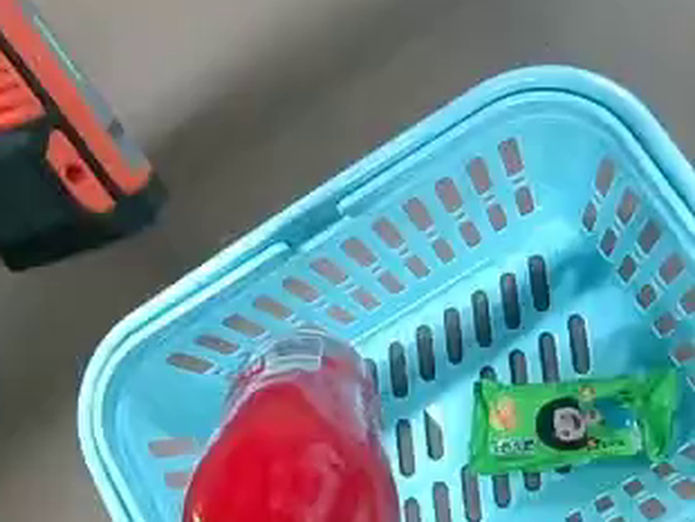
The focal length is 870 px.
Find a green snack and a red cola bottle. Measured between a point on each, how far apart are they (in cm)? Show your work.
Green snack: at (530, 426), depth ≈ 52.8 cm
Red cola bottle: at (290, 514), depth ≈ 16.5 cm
Gap in the image plane ≈ 13.3 cm
Depth gap = 52.8 - 16.5 = 36.3 cm
Distance = √(gap in the image plane² + depth gap²) = √(13.3² + 36.3²) = 38.7 cm
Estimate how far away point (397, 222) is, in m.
0.465
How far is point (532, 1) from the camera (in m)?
0.601
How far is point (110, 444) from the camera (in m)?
0.440
